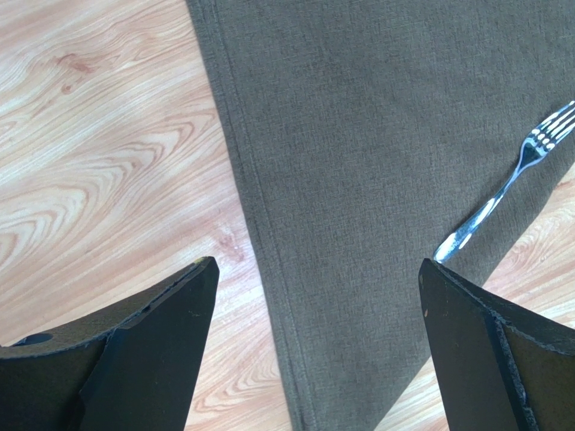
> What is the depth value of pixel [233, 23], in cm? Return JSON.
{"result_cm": 29.9}
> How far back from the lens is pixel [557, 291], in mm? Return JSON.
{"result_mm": 329}
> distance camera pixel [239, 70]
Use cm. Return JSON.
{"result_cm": 30.5}
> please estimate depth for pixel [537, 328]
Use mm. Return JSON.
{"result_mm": 78}
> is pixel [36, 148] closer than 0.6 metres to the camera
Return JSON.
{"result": true}
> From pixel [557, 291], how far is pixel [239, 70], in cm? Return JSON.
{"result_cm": 33.5}
